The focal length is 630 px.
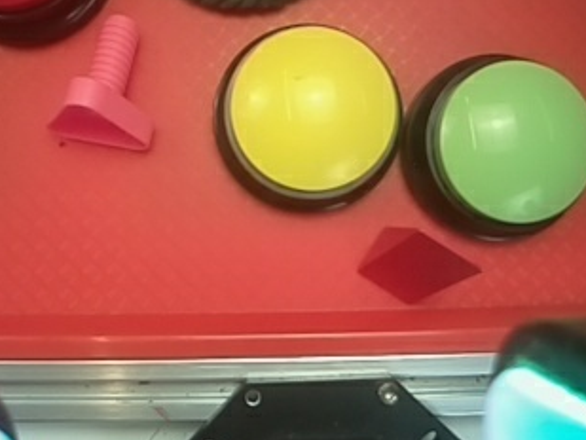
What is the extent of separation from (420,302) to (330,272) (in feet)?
0.145

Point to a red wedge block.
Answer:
[418, 264]

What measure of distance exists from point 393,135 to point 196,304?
0.389ft

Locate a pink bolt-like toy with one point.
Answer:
[107, 99]

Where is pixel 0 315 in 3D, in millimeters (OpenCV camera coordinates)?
(-136, 45, 284)

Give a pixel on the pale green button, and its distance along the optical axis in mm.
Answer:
(512, 141), 271 mm

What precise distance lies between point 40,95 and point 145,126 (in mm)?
56

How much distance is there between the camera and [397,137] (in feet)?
0.954

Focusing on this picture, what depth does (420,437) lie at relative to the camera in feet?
0.862

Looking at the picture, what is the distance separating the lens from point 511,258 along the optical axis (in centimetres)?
30.1

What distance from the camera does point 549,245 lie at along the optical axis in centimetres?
30.3

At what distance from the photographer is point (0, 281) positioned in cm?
28.5

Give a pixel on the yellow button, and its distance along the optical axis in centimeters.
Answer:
(310,107), 27.0 centimeters

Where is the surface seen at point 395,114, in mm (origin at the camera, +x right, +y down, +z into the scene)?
(46, -47, 282)

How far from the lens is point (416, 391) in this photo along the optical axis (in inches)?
11.49

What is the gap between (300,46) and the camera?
27.3 centimetres

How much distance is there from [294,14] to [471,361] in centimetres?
18.3

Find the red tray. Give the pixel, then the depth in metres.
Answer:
(65, 287), 0.287 metres

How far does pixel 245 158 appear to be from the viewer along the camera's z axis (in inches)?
10.87
